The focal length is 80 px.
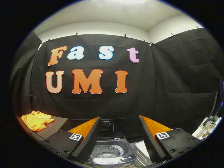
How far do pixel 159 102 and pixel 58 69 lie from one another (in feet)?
5.779

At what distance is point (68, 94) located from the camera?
2.890 ft

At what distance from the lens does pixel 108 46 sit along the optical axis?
1098mm

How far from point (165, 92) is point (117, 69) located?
0.929 metres

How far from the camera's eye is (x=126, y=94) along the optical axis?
42.53 inches

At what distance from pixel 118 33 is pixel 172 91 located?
1.630 meters

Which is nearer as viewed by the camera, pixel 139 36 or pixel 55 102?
pixel 55 102

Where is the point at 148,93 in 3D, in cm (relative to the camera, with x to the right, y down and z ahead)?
(61.9, 19.1, 118.8)

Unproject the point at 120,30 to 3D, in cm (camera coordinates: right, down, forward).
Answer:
(15.3, -140.1, 131.4)

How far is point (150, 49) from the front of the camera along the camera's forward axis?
4.436ft

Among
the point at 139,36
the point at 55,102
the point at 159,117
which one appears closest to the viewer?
the point at 55,102

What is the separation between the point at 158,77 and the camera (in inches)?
47.67

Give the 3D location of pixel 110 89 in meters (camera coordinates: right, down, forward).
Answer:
(-0.021, 0.084, 1.025)

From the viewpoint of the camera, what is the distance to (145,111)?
114.2 centimetres

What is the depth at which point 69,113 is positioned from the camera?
849 mm

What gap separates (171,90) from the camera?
0.975 m

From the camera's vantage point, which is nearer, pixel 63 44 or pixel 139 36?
pixel 63 44

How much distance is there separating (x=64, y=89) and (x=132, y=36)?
1732 millimetres

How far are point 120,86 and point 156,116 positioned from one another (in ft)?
3.143

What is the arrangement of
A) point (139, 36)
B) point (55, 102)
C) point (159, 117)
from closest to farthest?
point (55, 102) → point (159, 117) → point (139, 36)

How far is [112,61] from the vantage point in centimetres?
108.1

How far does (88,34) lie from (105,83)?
1.082m

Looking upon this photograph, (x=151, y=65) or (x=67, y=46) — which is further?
(x=151, y=65)
